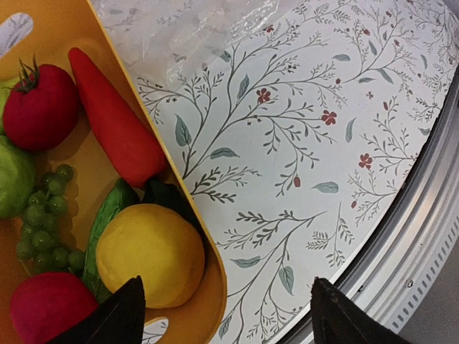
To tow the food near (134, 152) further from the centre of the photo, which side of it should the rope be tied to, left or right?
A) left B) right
A) left
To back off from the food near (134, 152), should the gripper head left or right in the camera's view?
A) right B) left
A) right
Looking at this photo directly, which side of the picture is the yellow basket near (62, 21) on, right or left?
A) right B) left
B) left
